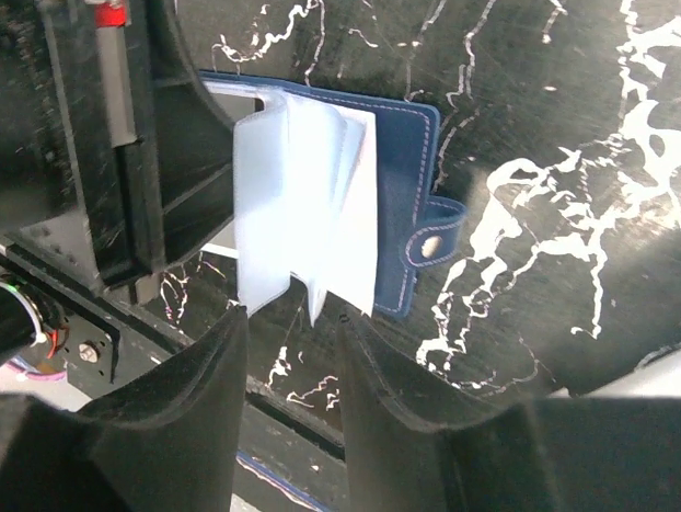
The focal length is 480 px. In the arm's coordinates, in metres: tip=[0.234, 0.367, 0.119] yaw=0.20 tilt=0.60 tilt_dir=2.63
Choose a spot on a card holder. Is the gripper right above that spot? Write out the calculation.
Card holder: at (419, 216)
Where the gripper would land: (381, 210)
Gap right in the picture ≈ 0.018 m
Gap up in the picture ≈ 0.000 m
Picture right, in the arm's axes = (cos(yaw), sin(yaw)) = (cos(0.20), sin(0.20)) = (0.980, 0.199)
Picture up, in the arm's axes = (-sin(yaw), cos(yaw)) = (-0.199, 0.980)
Move = gap right × picture right + gap up × picture up = 0.018 × (0.980, 0.199) + 0.000 × (-0.199, 0.980) = (0.018, 0.004) m
Target = tip + move = (0.234, 0.367) + (0.018, 0.004) = (0.252, 0.371) m
Distance to move = √(0.018² + 0.004²) = 0.018 m
Lined up (within 0.02 m)? 0.018 < 0.02, so yes
